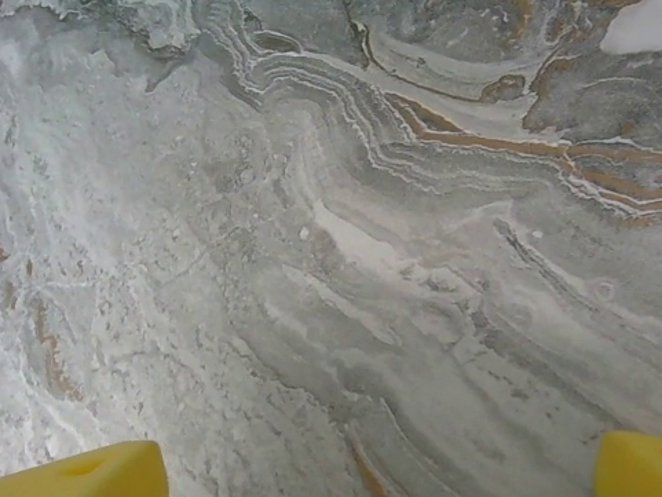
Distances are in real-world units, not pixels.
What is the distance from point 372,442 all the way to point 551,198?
0.062m

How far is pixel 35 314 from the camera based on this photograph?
0.515 feet

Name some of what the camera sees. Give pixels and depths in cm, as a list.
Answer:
- bare marble table [387,231]: 12.1 cm

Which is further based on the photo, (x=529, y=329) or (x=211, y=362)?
(x=211, y=362)

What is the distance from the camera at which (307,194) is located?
0.433ft

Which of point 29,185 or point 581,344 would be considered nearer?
point 581,344

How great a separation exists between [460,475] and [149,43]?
0.492ft

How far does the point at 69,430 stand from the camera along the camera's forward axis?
14.1cm

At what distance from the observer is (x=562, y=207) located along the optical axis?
0.350ft

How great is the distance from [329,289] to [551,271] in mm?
48

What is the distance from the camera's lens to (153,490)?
0.305 feet

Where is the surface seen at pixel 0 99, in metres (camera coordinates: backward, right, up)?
(-0.191, -0.111, 0.050)

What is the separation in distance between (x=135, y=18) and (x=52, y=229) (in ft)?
0.232

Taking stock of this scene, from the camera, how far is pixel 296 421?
11.7 cm

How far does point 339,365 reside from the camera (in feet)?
0.383

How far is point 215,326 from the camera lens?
13.2 cm

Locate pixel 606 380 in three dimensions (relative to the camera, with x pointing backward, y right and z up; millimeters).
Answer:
(-95, 51, -24)
